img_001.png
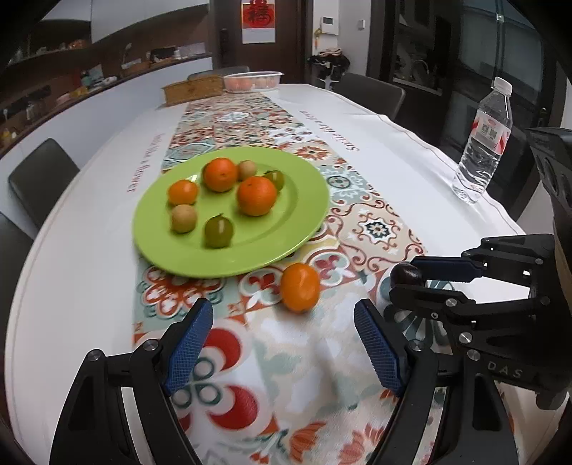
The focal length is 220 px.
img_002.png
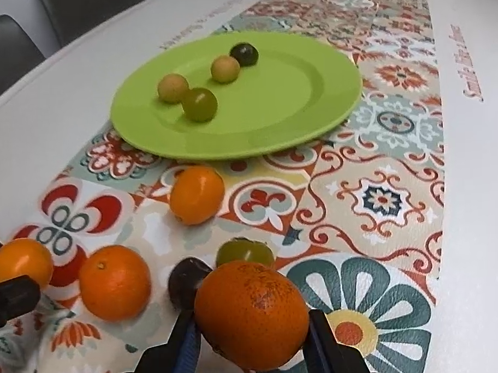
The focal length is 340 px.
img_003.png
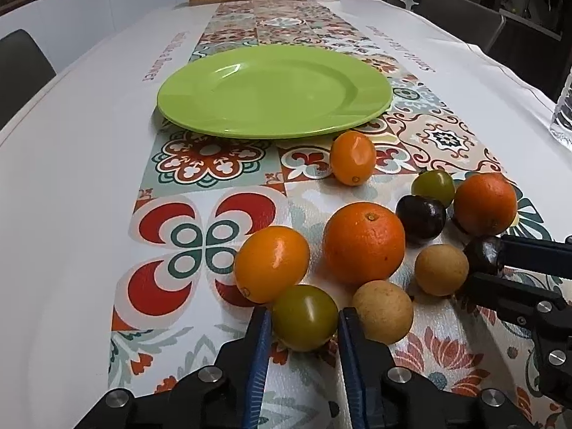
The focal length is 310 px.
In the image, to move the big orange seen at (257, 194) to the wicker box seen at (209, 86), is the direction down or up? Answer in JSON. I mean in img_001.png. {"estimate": "up"}
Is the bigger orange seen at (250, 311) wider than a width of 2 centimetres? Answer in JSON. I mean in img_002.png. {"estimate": true}
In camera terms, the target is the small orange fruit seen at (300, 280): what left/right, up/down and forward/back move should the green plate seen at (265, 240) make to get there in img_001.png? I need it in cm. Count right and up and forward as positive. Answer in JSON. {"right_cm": 2.8, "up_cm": -2.8, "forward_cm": -4.2}
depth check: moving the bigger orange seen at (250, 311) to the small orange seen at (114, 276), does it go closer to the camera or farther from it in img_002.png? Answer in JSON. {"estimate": "farther"}
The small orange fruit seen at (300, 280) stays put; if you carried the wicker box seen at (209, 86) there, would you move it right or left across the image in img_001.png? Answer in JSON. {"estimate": "right"}
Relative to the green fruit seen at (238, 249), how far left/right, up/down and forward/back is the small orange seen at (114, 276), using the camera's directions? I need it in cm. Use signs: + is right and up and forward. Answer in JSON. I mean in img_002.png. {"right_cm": -5.9, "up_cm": -1.3, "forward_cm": -1.2}
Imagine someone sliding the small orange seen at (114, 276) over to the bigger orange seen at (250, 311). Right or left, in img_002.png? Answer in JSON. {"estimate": "right"}
